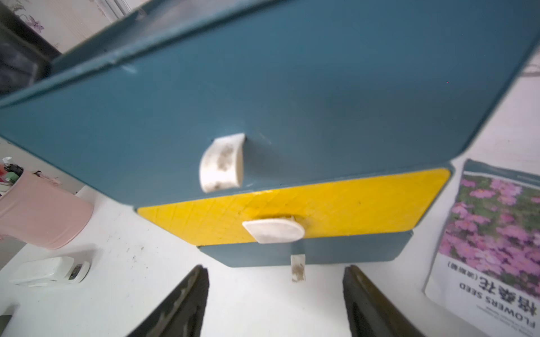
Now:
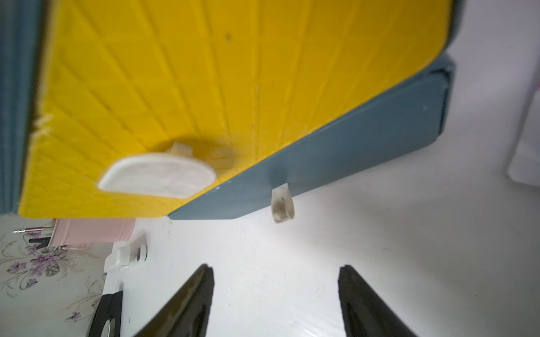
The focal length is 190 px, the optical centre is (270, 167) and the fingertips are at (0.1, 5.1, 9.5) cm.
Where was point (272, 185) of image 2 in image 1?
[291, 252]
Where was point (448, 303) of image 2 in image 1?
out of view
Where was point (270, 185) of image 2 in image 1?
[290, 252]
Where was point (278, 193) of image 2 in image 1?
[298, 260]
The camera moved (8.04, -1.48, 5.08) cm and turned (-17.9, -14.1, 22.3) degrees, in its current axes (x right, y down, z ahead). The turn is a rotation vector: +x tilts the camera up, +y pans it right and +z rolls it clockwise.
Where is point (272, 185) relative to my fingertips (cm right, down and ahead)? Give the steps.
Same point in image 1: (291, 252)
Lens distortion: small
Corrected for the turn = (291, 252) rotated by (17.9, 14.1, -22.3) degrees = (356, 169)
Shift in x = 356 - 272 = 84 px
Pixels from centre = 356 - 270 = 86 px
Depth = (focal length × move right - pixels from centre × move ahead) / shift = (190 × 8.04 - 86 × 5.08) / 84 = (1527.6 - 436.88) / 84 = 1090.72 / 84 = 13.0 cm
Right of the camera = (x - centre x) × depth / focal length = (272 - 270) × 13.0 / 190 = 0.1 cm
Down from the camera = (y - centre y) × depth / focal length = (185 - 167) × 13.0 / 190 = 1.2 cm
From the fingertips = (right, down, depth) - fingertips = (0.1, 1.2, 13.0) - (0.1, 5.1, 9.5) = (0.0, -3.9, 3.5) cm
Would closing now pinch that exact spot? no
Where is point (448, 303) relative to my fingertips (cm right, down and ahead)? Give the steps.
Same point in image 1: out of view, so can't triangulate
Depth ≈ 9.7 cm
Right of the camera ≈ 9.1 cm
Down from the camera ≈ 6.5 cm
From the fingertips = (right, down, depth) - fingertips = (9.1, 6.5, 9.7) - (0.1, 5.1, 9.5) = (9.0, 1.4, 0.2) cm
Would closing now pinch that exact spot? no
